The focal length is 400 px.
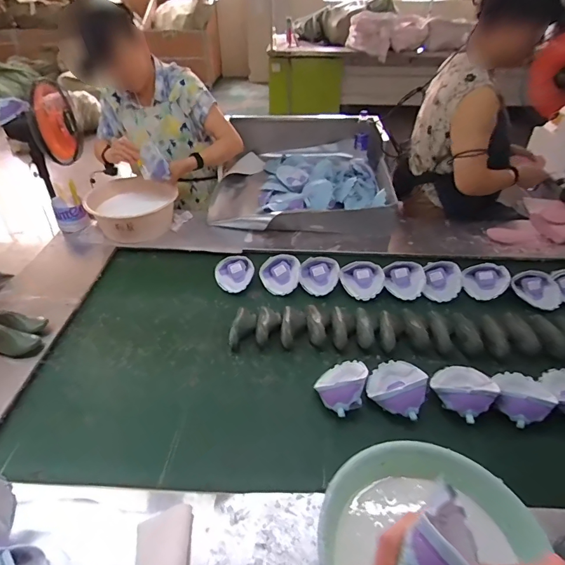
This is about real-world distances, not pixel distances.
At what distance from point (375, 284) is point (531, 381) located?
451 millimetres

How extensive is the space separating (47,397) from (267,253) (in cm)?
77.5

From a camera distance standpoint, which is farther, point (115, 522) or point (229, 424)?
point (229, 424)

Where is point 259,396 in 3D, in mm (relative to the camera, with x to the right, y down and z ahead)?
(-52, 258, 912)

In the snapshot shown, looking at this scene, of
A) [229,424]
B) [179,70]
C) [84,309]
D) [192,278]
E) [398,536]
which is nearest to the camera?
[398,536]

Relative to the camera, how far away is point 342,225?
1408 mm

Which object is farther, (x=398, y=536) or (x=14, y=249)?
(x=14, y=249)

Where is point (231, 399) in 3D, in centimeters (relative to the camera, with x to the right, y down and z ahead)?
(-11.4, 26.1, 90.1)

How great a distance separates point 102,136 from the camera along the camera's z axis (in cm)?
149.1

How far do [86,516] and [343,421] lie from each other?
49.8cm

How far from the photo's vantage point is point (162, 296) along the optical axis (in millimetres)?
1180

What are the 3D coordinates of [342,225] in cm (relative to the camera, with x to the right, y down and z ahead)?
(21.0, -20.2, 140.8)

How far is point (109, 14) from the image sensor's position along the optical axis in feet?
3.913

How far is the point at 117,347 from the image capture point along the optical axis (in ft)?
3.368

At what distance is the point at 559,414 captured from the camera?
0.844 m

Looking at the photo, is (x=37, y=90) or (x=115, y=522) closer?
(x=115, y=522)

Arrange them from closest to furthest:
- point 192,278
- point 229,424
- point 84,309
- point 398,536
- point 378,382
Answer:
point 398,536 < point 229,424 < point 378,382 < point 84,309 < point 192,278

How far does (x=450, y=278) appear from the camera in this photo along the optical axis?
1.173m

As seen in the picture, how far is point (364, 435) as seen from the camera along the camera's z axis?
817 millimetres

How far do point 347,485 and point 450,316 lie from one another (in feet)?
2.012

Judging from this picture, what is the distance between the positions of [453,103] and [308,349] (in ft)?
2.853

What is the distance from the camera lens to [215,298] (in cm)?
118.4

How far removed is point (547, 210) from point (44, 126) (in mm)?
1849
